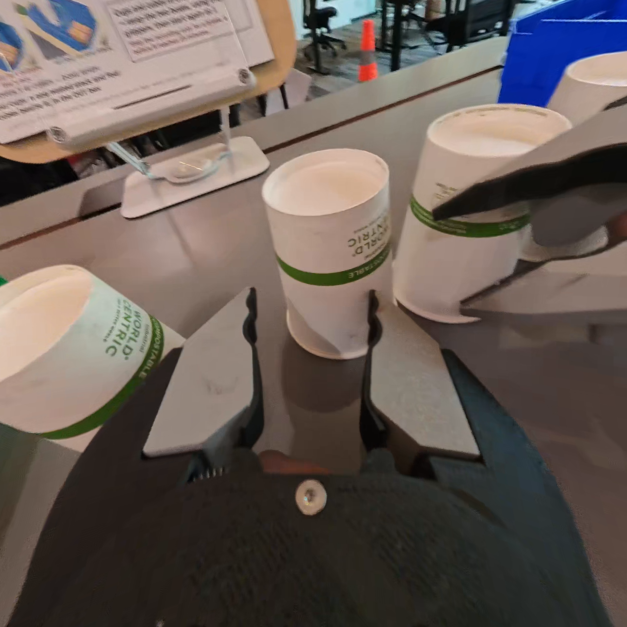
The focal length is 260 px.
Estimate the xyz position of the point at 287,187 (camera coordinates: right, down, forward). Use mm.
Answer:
(-13, -62, 130)

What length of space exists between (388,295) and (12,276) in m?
0.456

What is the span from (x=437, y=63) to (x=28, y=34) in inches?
26.65

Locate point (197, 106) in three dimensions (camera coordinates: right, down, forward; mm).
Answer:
(-124, -221, 281)

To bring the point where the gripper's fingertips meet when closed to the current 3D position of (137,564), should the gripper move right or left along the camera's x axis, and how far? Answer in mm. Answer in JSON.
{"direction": "left", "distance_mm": 28}

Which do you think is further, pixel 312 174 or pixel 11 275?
pixel 11 275

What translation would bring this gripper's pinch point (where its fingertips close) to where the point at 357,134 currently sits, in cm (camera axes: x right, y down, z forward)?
(7.0, -26.9, 26.2)

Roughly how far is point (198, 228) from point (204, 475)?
321mm

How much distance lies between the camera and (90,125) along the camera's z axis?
0.828 feet

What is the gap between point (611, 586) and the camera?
0.109 metres

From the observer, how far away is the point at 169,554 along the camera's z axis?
43mm

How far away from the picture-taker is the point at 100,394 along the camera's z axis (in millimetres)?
109

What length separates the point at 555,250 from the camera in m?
0.204

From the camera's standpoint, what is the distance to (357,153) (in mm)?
135

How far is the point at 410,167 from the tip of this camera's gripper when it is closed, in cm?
27.6

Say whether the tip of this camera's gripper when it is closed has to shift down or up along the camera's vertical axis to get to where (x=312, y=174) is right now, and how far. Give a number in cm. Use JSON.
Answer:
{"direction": "up", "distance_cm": 5.7}

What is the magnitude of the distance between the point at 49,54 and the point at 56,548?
387 mm

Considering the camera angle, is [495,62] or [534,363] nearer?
[534,363]

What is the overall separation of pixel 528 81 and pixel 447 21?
2.844 metres

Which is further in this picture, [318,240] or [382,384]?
[318,240]

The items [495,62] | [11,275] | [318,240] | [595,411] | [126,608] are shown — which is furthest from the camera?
[495,62]

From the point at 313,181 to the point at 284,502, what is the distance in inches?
5.12

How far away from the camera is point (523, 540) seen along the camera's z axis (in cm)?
4.8

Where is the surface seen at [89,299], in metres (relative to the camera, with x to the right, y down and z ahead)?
(-0.090, -0.006, 0.106)

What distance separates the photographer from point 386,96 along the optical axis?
49.3 cm

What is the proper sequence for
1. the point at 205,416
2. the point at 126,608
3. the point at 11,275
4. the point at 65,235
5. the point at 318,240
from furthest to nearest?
the point at 65,235
the point at 11,275
the point at 318,240
the point at 205,416
the point at 126,608

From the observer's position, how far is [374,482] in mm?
52
